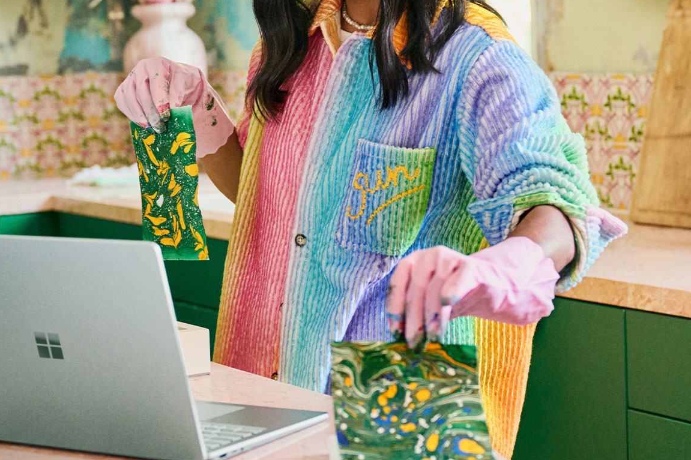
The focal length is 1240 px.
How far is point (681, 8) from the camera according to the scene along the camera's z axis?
104 inches

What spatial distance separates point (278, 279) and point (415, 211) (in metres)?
0.26

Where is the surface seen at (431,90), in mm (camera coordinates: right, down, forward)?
(110, -178, 1583)

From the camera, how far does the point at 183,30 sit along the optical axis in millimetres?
4129

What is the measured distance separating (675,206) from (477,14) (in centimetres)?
119

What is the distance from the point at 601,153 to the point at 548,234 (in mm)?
1677

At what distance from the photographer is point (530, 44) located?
124 inches

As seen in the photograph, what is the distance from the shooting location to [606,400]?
2.18 meters

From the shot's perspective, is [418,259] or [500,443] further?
[500,443]

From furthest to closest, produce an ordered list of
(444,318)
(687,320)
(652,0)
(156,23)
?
1. (156,23)
2. (652,0)
3. (687,320)
4. (444,318)

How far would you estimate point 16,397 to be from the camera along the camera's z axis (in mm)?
1091

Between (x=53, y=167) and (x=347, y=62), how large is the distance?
9.40 feet

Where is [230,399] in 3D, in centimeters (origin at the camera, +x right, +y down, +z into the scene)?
(-12, 17, 128)

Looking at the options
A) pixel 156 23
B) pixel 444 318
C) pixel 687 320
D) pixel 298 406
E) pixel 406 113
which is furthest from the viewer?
pixel 156 23

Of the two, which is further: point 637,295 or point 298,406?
point 637,295

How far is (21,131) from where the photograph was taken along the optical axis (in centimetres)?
428

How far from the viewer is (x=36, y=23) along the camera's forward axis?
429 cm

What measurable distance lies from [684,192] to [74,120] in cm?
245

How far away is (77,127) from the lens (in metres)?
4.39

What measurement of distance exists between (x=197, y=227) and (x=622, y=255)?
40.4 inches

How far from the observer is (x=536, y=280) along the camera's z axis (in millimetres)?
1174

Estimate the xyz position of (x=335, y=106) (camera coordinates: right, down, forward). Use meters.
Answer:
(-0.01, -0.17, 1.70)
